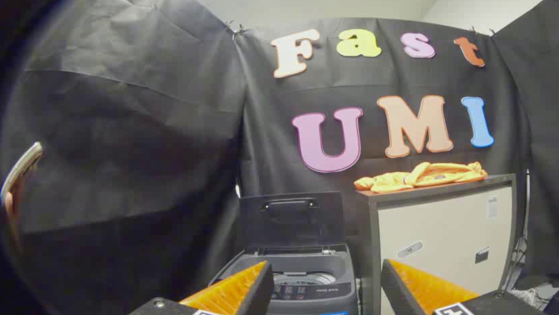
Input: Find the distance between the orange clothes at pixel x=421, y=176 and point x=181, y=278. (Unit: inches) Round it.
Output: roughly 30 in
Input: Which of these is closer to the viewer: the orange clothes at pixel x=421, y=176 or point x=397, y=204?
Output: Point x=397, y=204, I think.
Input: I'd like the distance from the camera to the pale cabinet at pixel x=445, y=239. (Unit: inches) Round it.
Output: Close to 13 in.
Input: How distant is point x=503, y=103 from the pale cabinet at pixel x=445, y=239? (Unit: inches) Round it.
Output: About 42 in apart.
Input: Point x=347, y=258 is how far from point x=373, y=21? (Unit: inches) Round it.
Output: They're about 51 in apart.
Input: distance from camera to point x=373, y=21? (Unit: inches) Round it.
Output: 36 in.
Input: Checking: how far is point x=181, y=278 from my camera right now? (Unit: inches) Round it.
Output: 22 in or so.
